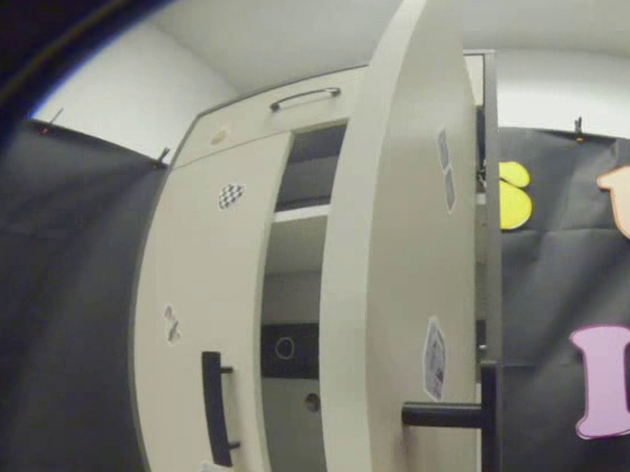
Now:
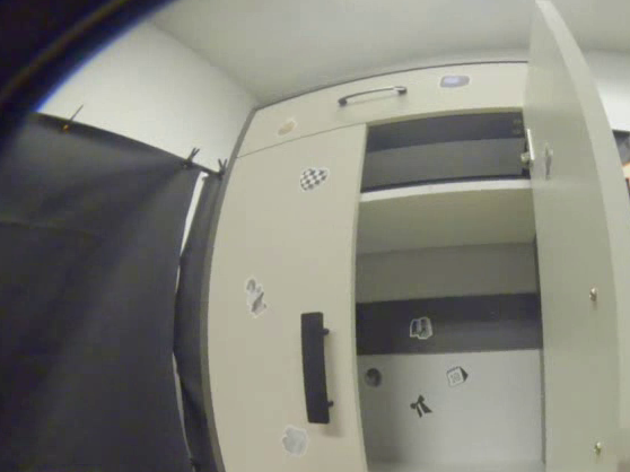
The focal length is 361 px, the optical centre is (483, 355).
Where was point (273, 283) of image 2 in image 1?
[186, 312]
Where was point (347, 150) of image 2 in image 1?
[268, 162]
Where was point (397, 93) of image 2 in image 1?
[330, 95]
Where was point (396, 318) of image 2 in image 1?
hidden
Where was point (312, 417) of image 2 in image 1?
[216, 458]
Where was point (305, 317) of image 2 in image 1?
[205, 356]
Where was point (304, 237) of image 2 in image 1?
[215, 262]
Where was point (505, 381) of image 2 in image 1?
hidden
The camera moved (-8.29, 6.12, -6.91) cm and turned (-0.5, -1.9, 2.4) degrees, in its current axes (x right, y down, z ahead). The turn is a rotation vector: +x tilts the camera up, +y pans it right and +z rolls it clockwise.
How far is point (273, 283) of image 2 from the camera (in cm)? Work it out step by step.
Same point in image 1: (186, 312)
Lens distortion: too large to triangulate
Estimated depth ≈ 42.7 cm
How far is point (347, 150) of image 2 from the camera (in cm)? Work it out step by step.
Same point in image 1: (268, 162)
Lens distortion: too large to triangulate
Estimated depth ≈ 42.2 cm
